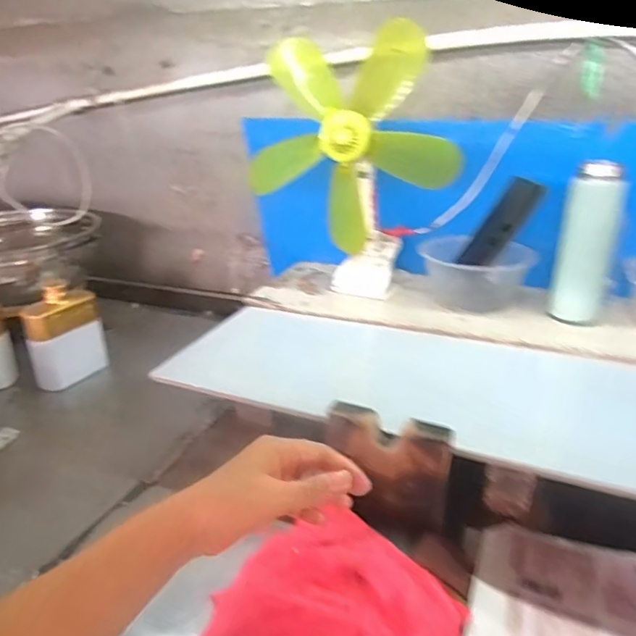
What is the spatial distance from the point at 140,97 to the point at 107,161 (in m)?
0.14

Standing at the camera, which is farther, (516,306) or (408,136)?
(516,306)

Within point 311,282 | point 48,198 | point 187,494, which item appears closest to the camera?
point 187,494

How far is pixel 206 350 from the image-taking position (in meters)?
0.67

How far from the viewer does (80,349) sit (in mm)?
835

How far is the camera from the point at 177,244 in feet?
3.49

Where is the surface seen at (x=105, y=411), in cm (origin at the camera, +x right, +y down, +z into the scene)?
(-32.1, 14.2, 78.7)

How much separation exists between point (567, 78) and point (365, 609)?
2.268ft

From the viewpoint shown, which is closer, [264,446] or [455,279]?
[264,446]

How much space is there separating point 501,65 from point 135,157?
0.67 m

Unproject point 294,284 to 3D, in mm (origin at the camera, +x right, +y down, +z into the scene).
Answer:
(-39, -55, 855)

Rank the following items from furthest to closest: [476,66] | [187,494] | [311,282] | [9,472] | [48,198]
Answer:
[48,198]
[311,282]
[476,66]
[9,472]
[187,494]

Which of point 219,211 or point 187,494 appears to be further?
point 219,211

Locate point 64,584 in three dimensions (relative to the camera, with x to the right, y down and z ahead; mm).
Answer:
(-145, 153, 299)

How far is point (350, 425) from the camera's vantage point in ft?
1.65

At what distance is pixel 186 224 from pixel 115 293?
21.3 centimetres

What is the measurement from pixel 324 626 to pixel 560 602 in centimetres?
23.4

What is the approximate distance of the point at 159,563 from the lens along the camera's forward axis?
32.9 centimetres

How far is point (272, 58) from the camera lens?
733 mm

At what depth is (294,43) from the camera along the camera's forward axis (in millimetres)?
724

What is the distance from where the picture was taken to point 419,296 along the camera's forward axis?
32.26 inches

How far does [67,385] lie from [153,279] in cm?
32.7

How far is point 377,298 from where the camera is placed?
31.88 inches
